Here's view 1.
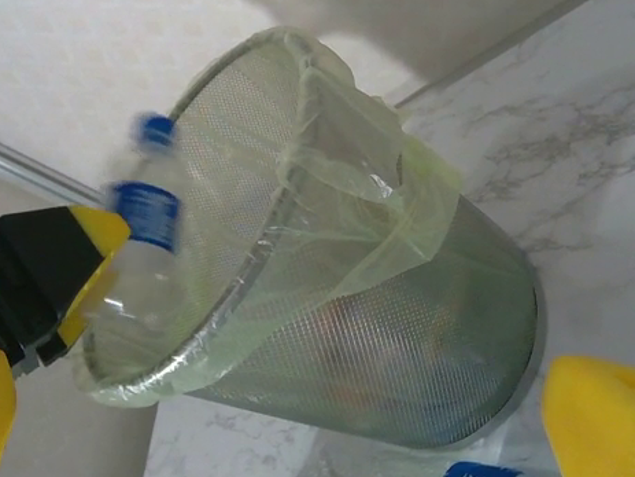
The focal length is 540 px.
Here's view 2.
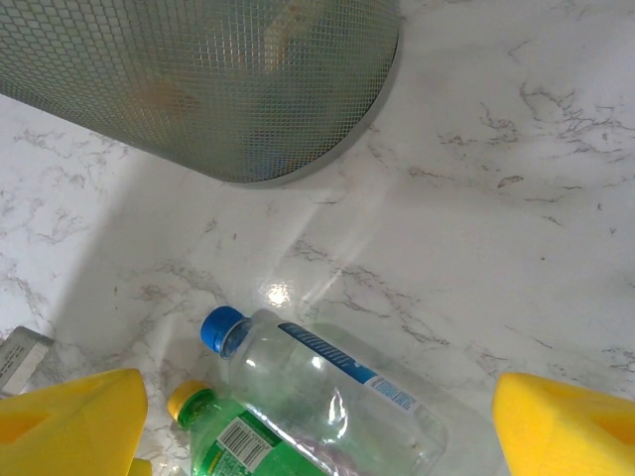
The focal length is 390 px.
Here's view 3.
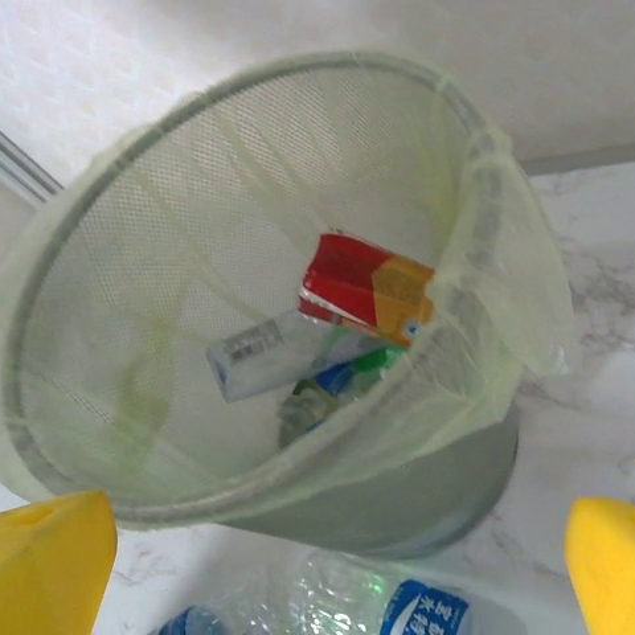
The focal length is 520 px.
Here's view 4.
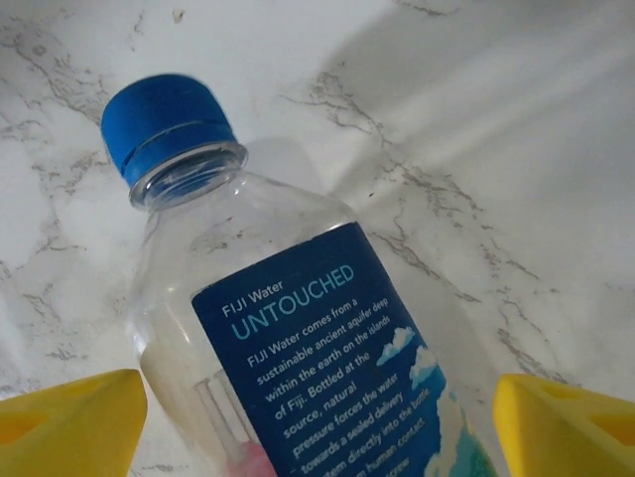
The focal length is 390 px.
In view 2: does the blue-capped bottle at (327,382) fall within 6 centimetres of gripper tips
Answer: No.
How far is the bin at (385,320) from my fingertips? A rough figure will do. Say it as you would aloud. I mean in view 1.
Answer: Twenty-four centimetres.
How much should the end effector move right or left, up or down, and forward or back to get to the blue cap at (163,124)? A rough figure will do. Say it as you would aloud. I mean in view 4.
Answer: Four centimetres to the left, six centimetres up, two centimetres forward.
